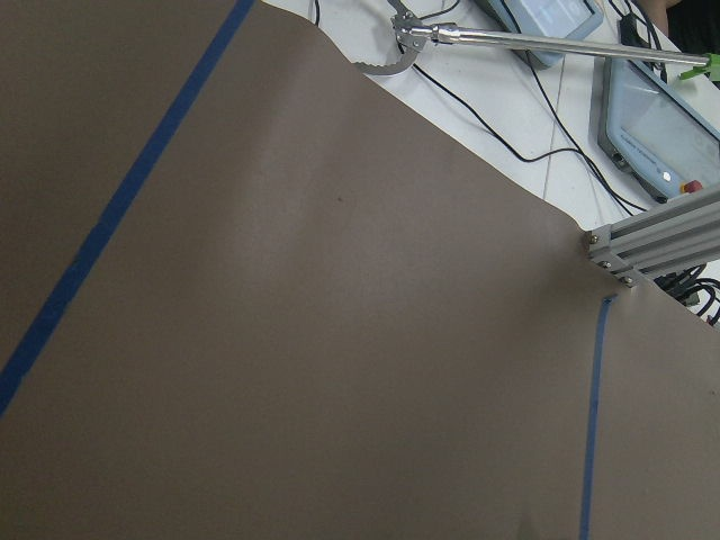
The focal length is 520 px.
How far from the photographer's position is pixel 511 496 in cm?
37.1

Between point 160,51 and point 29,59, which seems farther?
point 160,51

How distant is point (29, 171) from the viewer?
0.901 feet

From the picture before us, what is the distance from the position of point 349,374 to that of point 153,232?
14.7 centimetres

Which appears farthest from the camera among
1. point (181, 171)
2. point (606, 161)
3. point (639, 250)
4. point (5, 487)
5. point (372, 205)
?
point (606, 161)

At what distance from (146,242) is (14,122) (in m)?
0.092

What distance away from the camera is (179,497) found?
26.8 cm

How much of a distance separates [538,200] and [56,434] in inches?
16.35

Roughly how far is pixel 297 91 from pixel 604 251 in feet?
1.019

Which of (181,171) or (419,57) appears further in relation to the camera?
(419,57)

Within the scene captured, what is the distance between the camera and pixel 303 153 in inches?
14.46

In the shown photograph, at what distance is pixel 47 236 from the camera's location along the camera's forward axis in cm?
27.1

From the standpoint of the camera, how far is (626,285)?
1.703ft

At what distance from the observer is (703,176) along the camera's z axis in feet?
2.790

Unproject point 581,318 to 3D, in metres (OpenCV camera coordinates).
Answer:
(0.198, 0.041, 0.471)

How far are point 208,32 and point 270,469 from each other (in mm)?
287

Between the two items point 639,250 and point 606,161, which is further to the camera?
point 606,161

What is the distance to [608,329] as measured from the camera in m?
0.487

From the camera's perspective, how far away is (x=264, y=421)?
0.987 ft

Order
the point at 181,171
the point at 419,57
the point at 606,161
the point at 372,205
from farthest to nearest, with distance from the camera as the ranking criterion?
1. the point at 606,161
2. the point at 419,57
3. the point at 372,205
4. the point at 181,171

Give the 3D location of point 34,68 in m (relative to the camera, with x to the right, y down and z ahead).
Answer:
(-0.182, -0.114, 0.290)

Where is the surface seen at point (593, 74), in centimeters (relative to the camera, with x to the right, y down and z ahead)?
(36.5, -31.1, 82.0)

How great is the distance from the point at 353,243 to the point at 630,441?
0.304 metres
